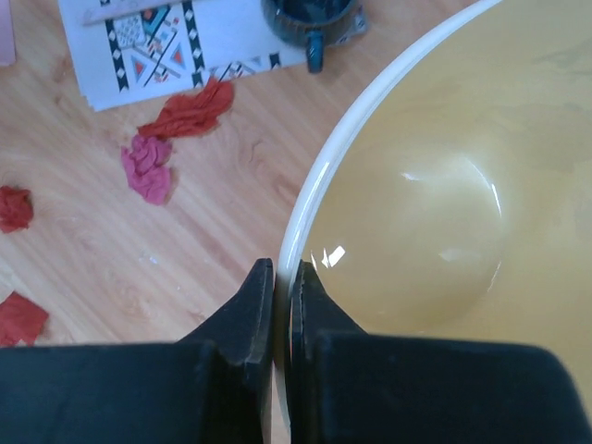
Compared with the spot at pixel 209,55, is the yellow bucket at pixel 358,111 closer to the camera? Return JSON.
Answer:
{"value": true}
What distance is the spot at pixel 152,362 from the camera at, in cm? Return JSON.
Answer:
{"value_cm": 3}
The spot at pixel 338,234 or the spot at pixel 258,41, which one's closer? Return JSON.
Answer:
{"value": "spot at pixel 338,234"}
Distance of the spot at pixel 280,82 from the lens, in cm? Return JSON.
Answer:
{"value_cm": 38}
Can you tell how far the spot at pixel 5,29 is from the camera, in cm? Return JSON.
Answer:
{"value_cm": 37}
